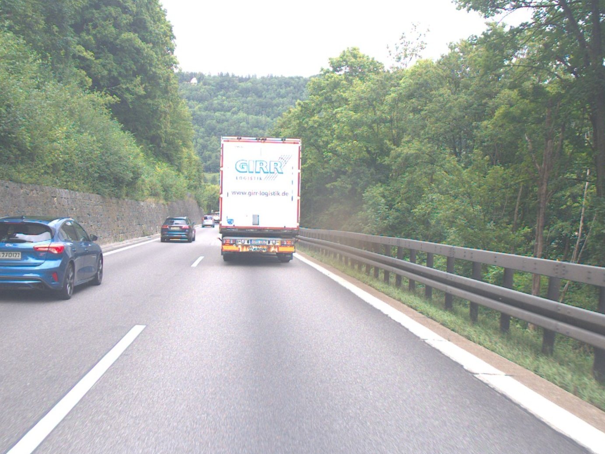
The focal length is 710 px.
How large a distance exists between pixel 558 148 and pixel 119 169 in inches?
933

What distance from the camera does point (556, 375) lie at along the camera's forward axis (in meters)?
7.33

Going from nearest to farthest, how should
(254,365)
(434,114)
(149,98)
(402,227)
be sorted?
(254,365), (434,114), (402,227), (149,98)

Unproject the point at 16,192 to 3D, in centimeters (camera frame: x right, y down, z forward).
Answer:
(-884, -101, 2140)

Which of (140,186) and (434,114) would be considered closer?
(434,114)

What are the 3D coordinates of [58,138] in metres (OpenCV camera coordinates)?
(-9.48, -3.26, 26.91)

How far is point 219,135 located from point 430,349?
45.8ft

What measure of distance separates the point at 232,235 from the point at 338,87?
39443 mm

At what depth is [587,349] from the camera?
27.0 ft

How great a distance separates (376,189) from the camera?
5063 cm

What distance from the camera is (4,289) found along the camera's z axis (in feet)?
35.3

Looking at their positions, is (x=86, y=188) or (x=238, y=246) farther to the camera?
(x=86, y=188)

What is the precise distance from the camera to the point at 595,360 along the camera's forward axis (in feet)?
30.6

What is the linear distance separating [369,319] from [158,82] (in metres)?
65.7

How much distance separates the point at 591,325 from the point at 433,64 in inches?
1686

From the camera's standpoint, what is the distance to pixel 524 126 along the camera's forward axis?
73.6 feet

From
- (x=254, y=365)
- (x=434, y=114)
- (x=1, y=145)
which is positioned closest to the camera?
(x=254, y=365)

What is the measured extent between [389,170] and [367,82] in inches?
264

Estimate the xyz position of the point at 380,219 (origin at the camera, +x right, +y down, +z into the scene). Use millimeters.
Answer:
(5076, -456, 46548)

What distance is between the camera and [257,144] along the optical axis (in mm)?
21641

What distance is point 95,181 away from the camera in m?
34.2

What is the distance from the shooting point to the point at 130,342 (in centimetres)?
864

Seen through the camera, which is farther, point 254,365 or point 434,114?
point 434,114
